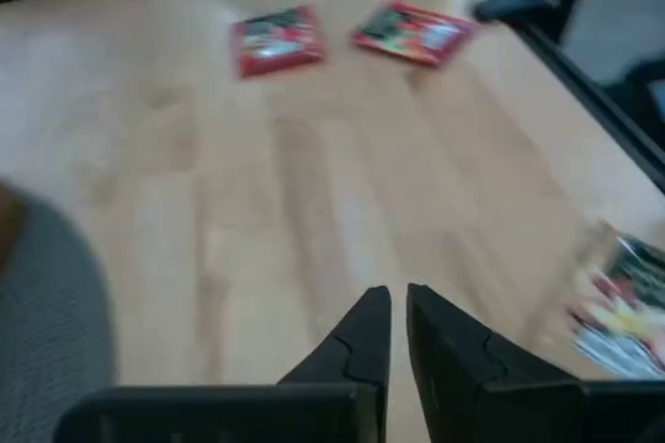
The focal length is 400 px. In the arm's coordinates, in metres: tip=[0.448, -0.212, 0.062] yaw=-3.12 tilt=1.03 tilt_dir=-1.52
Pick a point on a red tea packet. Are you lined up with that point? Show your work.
Red tea packet: at (276, 43)
Where the gripper would land if it went straight down: (390, 369)
Gap right in the image ≈ -0.074 m
Gap up in the image ≈ 0.237 m
Image right, in the arm's axes = (cos(yaw), sin(yaw)) = (cos(-3.12), sin(-3.12)) = (-1.000, -0.022)
Image up, in the arm's axes = (-sin(yaw), cos(yaw)) = (0.022, -1.000)
Move = gap right × image right + gap up × image up = -0.074 × (-1.000, -0.022) + 0.237 × (0.022, -1.000) = (0.079, -0.235) m
Target = tip + move = (0.448, -0.212) + (0.079, -0.235) = (0.527, -0.447) m
Length of the move = √(0.079² + (-0.235)²) = 0.248 m
Lined up (within 0.02 m)? 0.248 ≥ 0.02, so no
